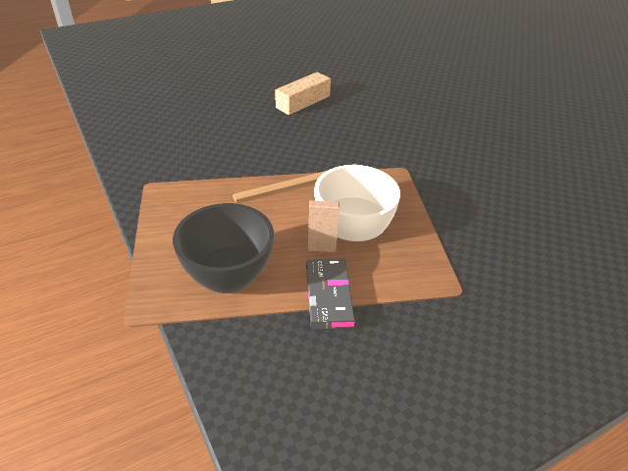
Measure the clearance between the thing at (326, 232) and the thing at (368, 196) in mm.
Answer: 5 millimetres
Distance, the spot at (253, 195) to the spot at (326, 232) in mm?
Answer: 122 millimetres
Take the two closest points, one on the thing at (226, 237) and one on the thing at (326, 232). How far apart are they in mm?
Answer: 39 millimetres
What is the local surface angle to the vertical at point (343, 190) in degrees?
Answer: 17°
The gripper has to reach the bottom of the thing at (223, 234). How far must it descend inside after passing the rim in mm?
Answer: 44 millimetres
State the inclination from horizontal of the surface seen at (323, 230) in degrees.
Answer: 90°
